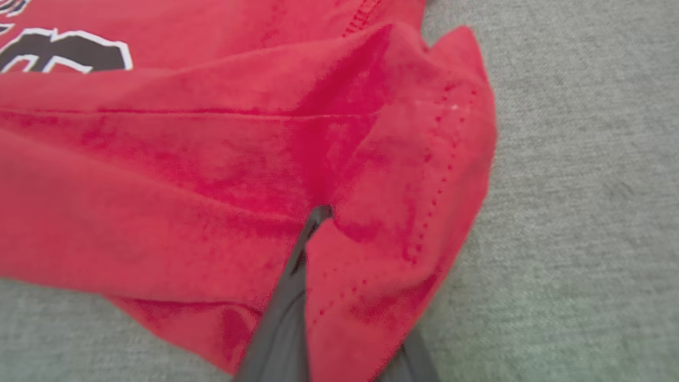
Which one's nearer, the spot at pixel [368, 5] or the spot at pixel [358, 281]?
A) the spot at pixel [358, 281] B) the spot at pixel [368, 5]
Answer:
A
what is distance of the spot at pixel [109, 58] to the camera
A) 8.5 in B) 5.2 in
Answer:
B
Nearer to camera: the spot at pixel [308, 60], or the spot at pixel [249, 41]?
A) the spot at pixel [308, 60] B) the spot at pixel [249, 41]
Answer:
A
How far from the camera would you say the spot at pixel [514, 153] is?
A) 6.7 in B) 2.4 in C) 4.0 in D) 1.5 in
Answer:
C
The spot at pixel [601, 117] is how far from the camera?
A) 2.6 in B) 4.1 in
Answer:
B
